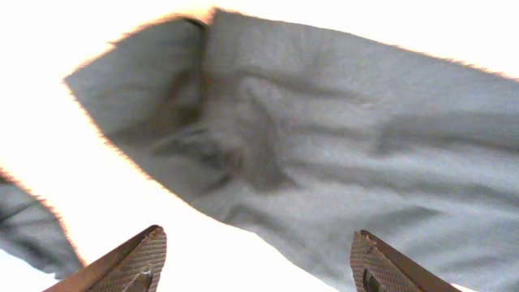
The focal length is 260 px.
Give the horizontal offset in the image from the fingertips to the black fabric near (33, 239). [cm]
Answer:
Left by 22.8 cm.
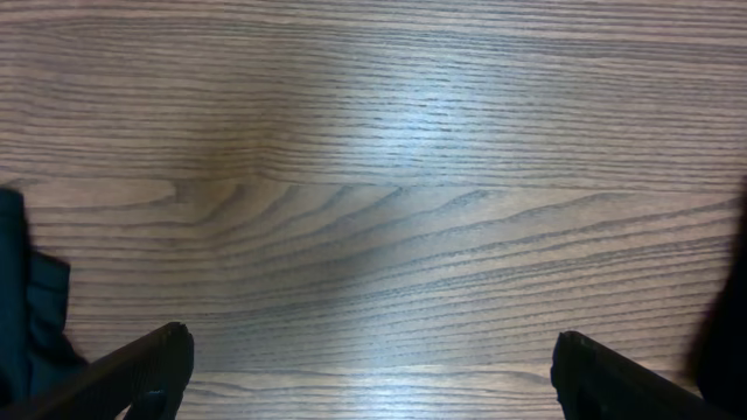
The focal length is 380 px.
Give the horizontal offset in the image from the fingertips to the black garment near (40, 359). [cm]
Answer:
Left by 19.3 cm.
